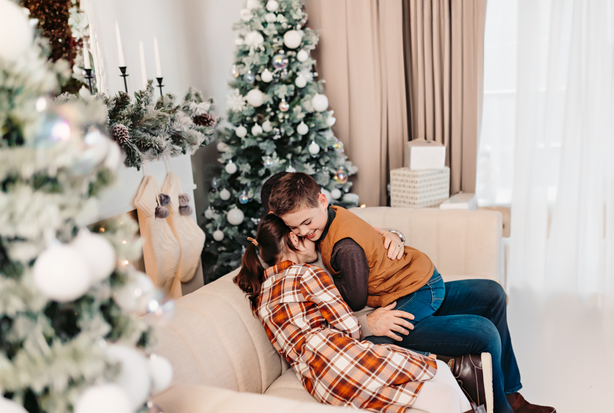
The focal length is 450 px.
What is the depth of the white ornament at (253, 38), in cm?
259.6
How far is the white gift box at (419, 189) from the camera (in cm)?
277.0
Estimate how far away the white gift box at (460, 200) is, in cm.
270.3
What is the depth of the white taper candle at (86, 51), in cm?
201.9
